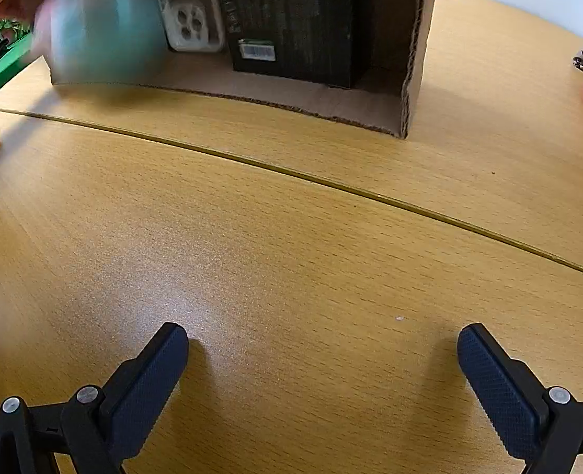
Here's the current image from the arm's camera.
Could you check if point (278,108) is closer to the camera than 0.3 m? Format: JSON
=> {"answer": true}
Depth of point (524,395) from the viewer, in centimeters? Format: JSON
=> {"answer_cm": 5.8}
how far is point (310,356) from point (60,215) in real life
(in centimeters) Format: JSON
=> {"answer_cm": 17.0}
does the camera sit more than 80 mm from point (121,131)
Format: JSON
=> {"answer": true}
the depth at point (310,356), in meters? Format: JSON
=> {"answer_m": 0.110}
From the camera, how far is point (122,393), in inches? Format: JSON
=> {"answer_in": 2.7}
